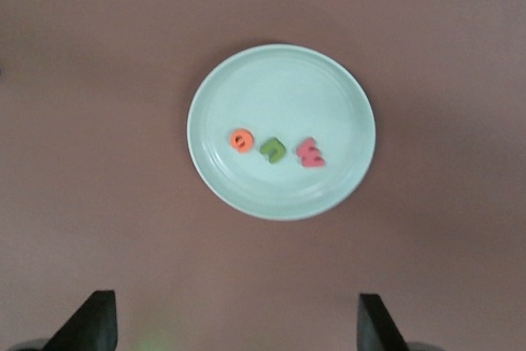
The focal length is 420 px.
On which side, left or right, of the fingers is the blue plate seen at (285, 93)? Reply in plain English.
My answer: right.
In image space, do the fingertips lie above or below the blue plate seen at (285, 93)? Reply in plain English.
In the photo, the fingertips are below the blue plate seen at (285, 93).
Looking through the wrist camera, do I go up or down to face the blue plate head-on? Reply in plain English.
It's up.
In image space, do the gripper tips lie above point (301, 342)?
Yes.
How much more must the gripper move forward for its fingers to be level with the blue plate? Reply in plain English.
About 29.0 cm, forward only.
